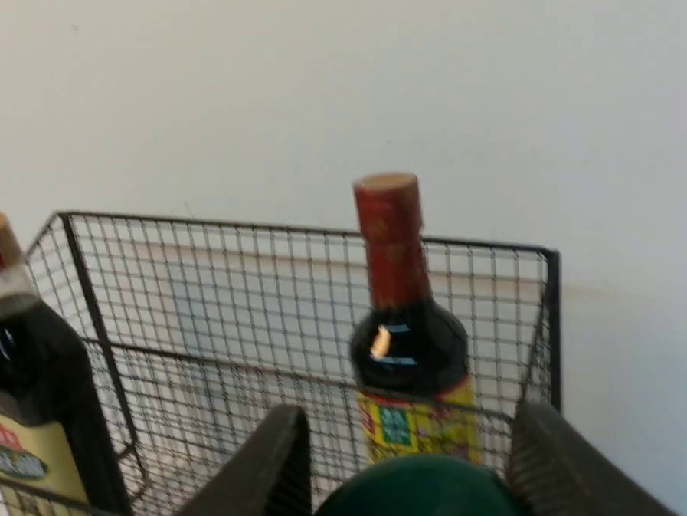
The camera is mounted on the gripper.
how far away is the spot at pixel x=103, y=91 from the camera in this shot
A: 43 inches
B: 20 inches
B
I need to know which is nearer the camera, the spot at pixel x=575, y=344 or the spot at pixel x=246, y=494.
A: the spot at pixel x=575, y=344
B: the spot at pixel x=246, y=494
B
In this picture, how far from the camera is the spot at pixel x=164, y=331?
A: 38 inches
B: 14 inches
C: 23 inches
C
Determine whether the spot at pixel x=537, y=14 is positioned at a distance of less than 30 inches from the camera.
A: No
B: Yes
B
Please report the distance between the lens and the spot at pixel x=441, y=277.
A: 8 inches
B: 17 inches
B
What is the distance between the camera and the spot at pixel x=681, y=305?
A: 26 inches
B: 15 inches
B
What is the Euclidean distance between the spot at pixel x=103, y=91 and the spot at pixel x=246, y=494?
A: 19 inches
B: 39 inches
A
